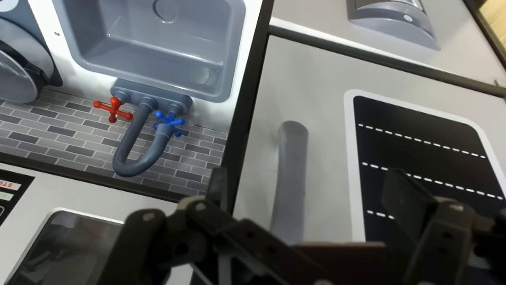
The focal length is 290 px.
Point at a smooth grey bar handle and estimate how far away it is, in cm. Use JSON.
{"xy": [287, 223], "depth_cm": 14.2}
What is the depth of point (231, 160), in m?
0.193
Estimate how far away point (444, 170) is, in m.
0.221
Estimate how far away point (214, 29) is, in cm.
45.9
